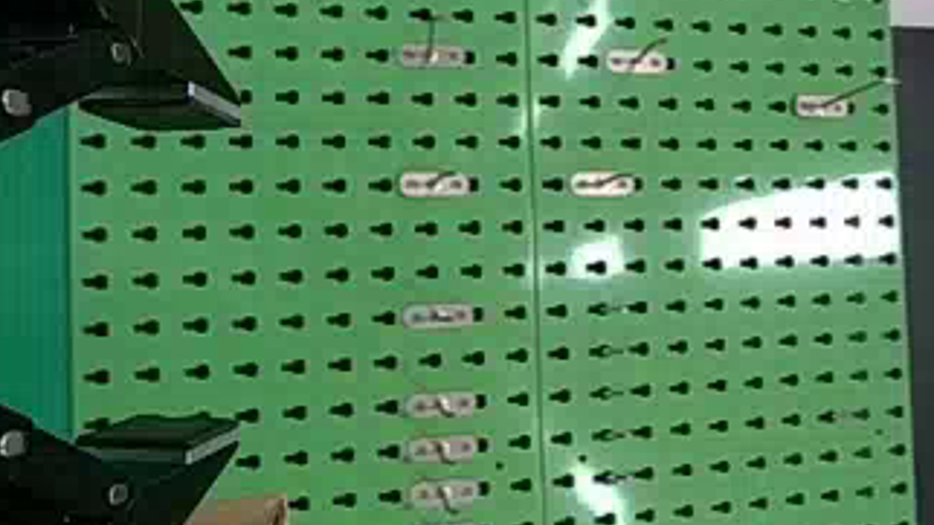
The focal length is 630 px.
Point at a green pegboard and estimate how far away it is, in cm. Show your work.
Location: (677, 361)
Opposite edges: (73, 266), (897, 266)
Span in the image = 897 - 73 = 824 px
Real span ≈ 108.6 cm
Depth = focal length * real span / span in the image = 630 * 108.6 / 824 = 83.0 cm
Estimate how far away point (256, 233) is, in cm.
75.6
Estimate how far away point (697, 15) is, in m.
0.87
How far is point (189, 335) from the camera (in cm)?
73.9
